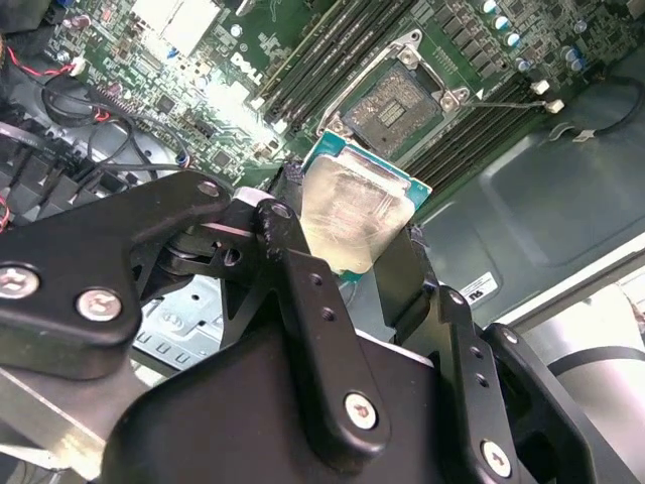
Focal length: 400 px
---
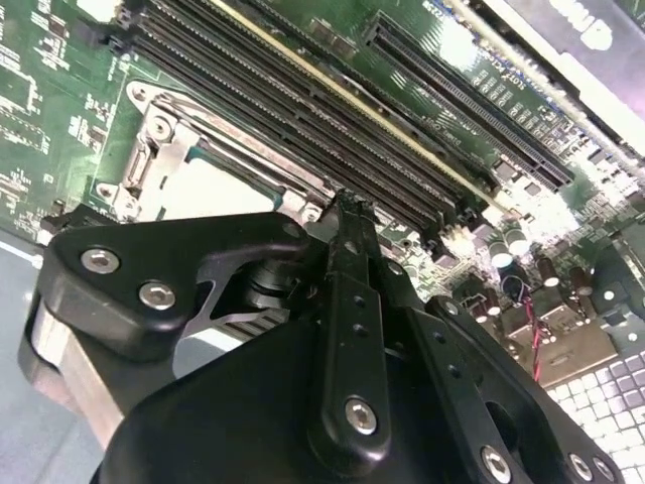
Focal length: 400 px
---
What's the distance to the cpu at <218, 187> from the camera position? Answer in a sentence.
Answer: From the lens, the cpu at <218, 187> is about 6.5 inches away.
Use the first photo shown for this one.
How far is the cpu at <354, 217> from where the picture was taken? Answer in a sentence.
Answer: The camera depth at the cpu at <354, 217> is 5.8 inches.
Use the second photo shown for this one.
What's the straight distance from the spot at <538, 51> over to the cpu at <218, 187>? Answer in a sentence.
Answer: Between the spot at <538, 51> and the cpu at <218, 187>, the distance is 5.0 inches.
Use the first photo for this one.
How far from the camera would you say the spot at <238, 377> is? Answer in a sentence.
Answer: The image puts the spot at <238, 377> at a depth of 2.5 inches.
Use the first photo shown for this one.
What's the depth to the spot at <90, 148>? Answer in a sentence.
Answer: From the lens, the spot at <90, 148> is about 12.5 inches away.
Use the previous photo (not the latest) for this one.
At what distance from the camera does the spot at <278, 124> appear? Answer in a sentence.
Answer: The camera is separated from the spot at <278, 124> by 11.6 inches.
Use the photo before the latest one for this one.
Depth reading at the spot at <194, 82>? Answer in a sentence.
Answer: The distance from the camera to the spot at <194, 82> is 11.6 inches.
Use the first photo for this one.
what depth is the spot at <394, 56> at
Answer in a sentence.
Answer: Seen from the camera, the spot at <394, 56> lies at a depth of 11.1 inches.
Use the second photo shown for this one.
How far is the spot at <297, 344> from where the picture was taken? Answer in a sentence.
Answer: The z-distance from the camera to the spot at <297, 344> is 3.1 inches.
